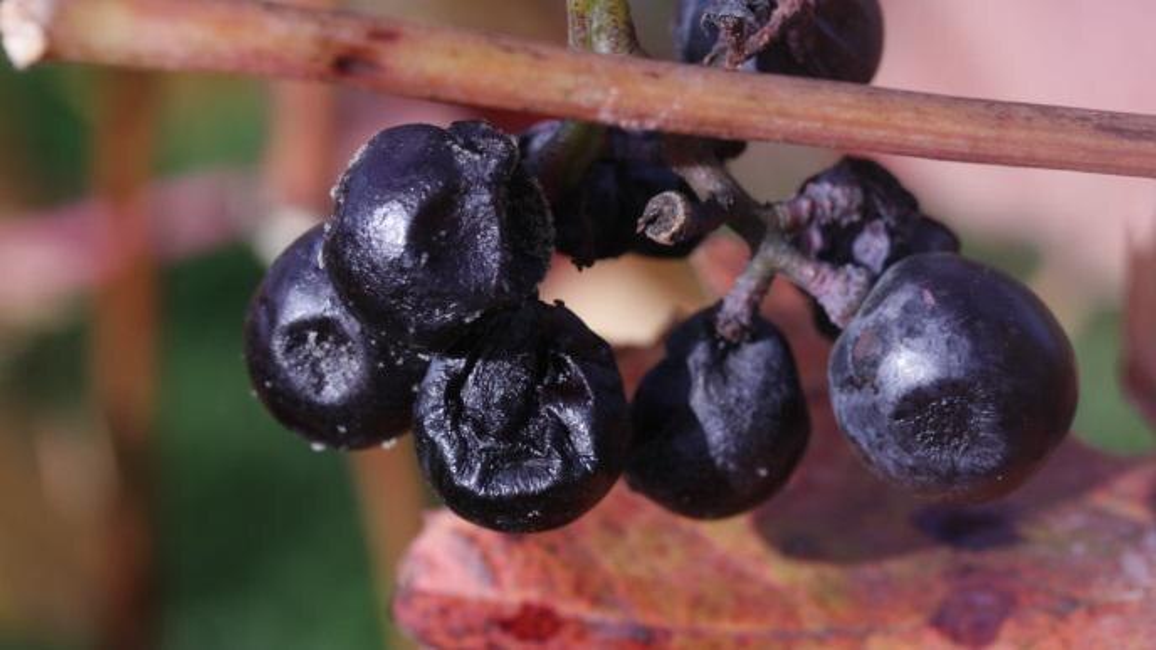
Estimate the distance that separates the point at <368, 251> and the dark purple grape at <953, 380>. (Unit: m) It comes to 0.031 meters.
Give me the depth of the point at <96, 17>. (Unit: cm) Somewhere near 10.9 centimeters.
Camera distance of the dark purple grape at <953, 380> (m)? 0.123 meters or so.
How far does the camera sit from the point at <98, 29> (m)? 0.109 meters.
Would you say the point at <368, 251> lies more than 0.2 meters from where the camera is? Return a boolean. false
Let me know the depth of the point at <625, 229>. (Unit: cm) Roughly 13.2 centimeters.
